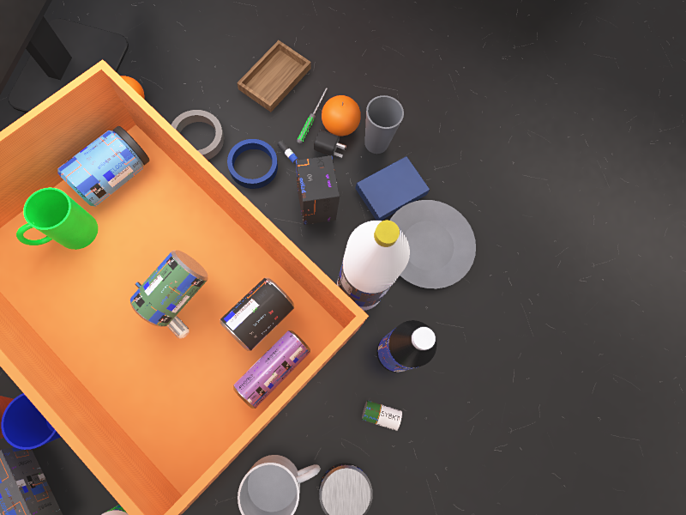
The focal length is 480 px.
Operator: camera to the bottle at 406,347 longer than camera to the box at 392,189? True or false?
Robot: false
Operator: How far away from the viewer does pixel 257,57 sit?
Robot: 101.4 centimetres
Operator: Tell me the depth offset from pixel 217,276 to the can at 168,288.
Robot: -11.5 centimetres
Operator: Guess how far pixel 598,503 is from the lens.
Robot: 81.9 centimetres
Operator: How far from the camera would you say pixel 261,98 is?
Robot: 96.3 centimetres
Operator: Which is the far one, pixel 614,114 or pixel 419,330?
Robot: pixel 614,114
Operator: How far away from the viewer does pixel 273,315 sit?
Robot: 80.0 centimetres
